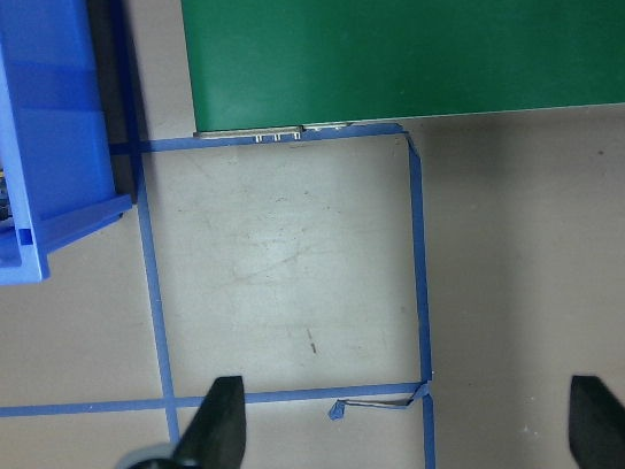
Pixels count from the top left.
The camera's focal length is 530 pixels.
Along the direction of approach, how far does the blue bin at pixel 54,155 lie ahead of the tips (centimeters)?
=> 21.7 centimeters
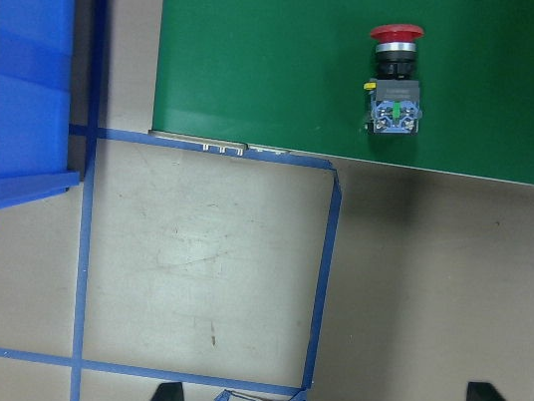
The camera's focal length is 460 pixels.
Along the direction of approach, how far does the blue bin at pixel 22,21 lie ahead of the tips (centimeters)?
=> 20.1 centimeters
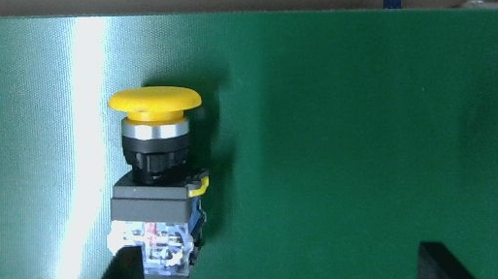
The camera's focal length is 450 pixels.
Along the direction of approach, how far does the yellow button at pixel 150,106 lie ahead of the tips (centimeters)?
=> 3.1 centimeters
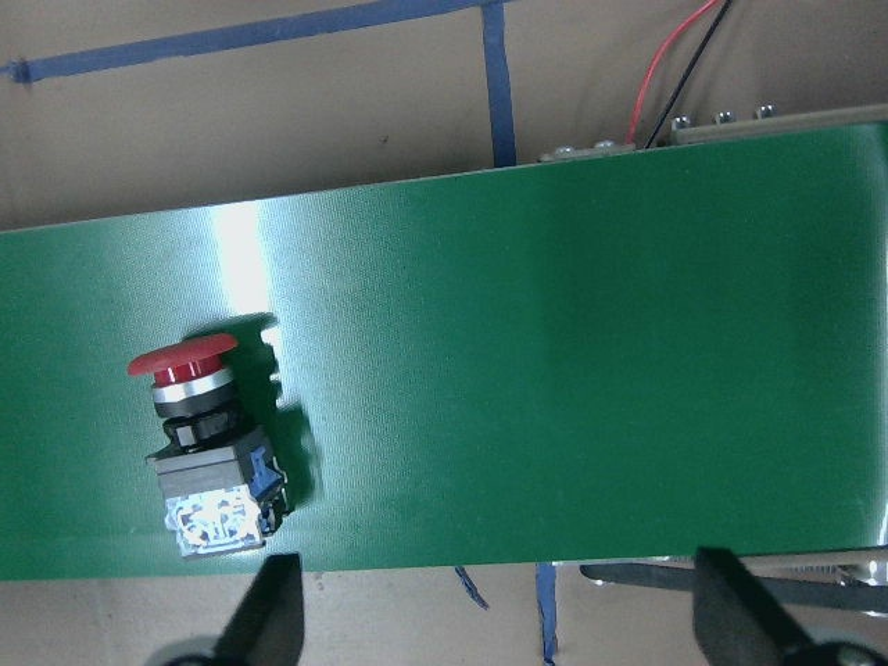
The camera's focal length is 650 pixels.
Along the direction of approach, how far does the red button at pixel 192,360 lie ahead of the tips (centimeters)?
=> 8.2 centimeters
